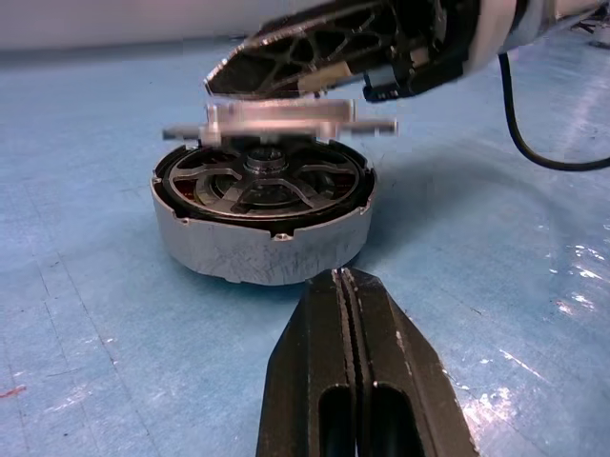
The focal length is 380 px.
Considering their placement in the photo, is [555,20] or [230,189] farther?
[555,20]

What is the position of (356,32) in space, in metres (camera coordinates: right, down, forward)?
(0.017, -0.068, 0.126)

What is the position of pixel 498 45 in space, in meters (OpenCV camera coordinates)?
(0.077, -0.075, 0.148)

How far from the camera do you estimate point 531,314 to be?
0.154 meters

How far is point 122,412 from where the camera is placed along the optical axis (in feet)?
0.368

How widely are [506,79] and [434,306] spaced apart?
0.155 metres

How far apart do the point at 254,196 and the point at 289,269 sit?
3.0cm

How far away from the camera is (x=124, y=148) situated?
26.7 centimetres

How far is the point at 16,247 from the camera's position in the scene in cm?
17.1

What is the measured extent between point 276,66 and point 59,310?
121 millimetres

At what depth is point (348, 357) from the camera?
0.067 m

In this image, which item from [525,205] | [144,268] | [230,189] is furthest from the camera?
[525,205]

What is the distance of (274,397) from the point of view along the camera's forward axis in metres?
0.063

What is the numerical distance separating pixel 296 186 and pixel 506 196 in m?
0.158

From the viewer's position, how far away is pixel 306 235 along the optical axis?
131 millimetres

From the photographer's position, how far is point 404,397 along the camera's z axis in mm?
60

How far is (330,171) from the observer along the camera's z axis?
0.162 m

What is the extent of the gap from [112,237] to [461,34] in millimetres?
173

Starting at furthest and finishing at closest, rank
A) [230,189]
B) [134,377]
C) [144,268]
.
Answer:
[144,268] → [230,189] → [134,377]

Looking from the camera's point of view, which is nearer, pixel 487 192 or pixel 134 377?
pixel 134 377

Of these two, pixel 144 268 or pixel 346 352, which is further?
pixel 144 268

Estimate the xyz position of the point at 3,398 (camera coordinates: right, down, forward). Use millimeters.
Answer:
(-92, 51, 114)

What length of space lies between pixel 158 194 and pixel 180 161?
2.4cm
